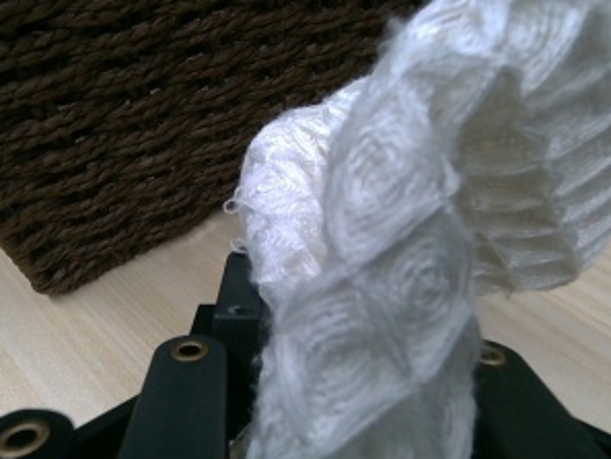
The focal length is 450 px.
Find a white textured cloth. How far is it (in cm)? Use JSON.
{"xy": [435, 186], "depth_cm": 5.5}
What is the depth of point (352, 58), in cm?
18.9
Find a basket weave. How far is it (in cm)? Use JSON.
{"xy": [81, 108], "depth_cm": 14.1}
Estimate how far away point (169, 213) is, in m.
0.189
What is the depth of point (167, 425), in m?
0.061
